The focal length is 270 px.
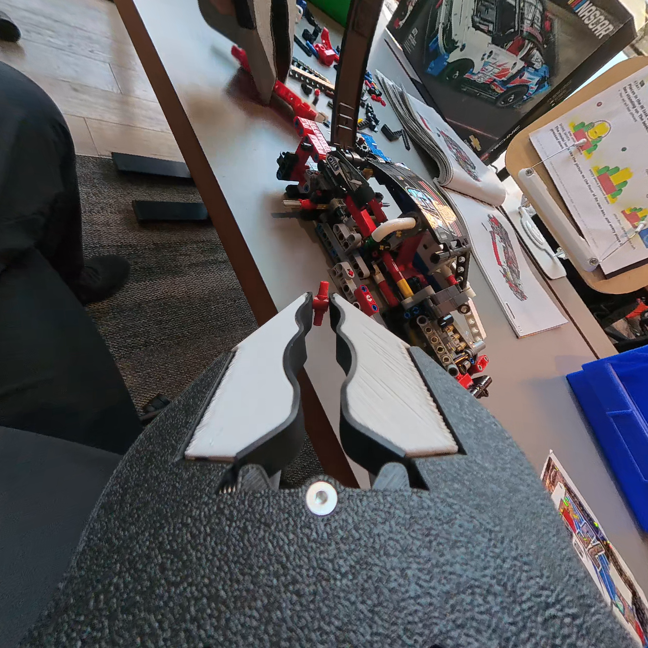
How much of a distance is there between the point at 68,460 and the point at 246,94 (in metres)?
0.347

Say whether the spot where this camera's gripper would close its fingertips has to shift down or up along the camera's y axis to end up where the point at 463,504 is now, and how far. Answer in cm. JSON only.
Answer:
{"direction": "down", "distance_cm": 5.0}

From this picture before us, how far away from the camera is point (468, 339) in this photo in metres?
0.215

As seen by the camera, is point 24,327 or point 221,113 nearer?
point 221,113

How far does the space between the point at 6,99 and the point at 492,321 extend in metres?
0.569

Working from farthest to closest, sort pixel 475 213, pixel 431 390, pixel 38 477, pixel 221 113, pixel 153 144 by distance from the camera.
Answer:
1. pixel 153 144
2. pixel 475 213
3. pixel 221 113
4. pixel 38 477
5. pixel 431 390

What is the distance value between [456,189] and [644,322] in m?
3.408

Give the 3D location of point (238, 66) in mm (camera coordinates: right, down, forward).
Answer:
(-85, -257, 271)

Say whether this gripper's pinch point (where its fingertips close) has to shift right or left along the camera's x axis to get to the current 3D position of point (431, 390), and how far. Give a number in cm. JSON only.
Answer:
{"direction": "right", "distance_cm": 3.2}

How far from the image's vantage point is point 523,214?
622mm

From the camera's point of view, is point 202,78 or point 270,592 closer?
point 270,592

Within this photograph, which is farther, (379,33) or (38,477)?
(379,33)

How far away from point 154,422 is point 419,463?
0.216 ft

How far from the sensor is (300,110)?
0.264 meters

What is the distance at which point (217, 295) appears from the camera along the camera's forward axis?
2.956 ft

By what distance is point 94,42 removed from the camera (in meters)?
1.082

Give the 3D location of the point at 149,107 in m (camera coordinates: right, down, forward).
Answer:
(-0.700, -0.870, 1.092)

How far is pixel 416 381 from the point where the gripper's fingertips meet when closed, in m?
0.082

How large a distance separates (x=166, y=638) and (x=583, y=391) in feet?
1.632

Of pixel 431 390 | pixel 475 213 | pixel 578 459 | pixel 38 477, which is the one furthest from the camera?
pixel 475 213

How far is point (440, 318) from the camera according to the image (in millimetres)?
185

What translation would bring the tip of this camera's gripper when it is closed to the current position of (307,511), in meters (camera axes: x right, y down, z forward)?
(-0.003, 0.048, -0.103)

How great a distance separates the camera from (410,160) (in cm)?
41.3

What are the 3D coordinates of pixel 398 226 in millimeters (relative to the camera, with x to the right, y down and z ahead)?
(49, -64, 180)

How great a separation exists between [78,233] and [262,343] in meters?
0.565

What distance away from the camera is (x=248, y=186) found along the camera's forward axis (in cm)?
21.1

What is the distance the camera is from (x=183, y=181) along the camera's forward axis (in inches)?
40.13
